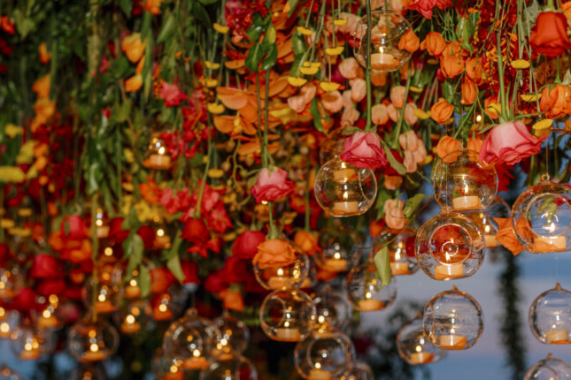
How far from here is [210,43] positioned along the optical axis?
2.01 metres

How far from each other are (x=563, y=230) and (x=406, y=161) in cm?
42

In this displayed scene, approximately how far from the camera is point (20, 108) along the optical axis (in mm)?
2685

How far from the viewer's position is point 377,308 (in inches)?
75.4

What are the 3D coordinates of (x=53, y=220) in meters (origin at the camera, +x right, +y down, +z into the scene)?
(-0.71, 0.09, 2.92)

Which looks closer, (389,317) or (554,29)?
(554,29)

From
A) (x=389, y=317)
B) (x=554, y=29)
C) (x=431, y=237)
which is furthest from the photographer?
(x=389, y=317)

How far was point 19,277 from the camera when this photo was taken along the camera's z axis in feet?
9.88

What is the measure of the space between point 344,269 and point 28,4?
0.92 metres

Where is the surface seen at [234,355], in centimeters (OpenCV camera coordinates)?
(-12, 38, 216)

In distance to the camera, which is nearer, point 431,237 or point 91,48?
point 431,237

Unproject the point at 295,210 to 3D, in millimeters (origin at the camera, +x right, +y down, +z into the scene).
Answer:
(24, 50, 2279)

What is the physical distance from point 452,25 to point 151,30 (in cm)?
85

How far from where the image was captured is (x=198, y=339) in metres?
2.13

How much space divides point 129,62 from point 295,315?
77 cm

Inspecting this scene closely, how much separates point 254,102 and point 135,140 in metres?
0.57

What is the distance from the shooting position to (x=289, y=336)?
181cm

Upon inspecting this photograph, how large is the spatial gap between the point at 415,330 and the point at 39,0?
1.14 metres

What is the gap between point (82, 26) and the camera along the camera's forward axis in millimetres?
2247

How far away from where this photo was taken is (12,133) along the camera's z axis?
2578 mm

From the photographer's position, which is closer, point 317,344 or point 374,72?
point 374,72

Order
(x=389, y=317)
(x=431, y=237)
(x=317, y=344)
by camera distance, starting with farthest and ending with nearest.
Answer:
(x=389, y=317) → (x=317, y=344) → (x=431, y=237)

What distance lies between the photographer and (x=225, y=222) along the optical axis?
199 cm
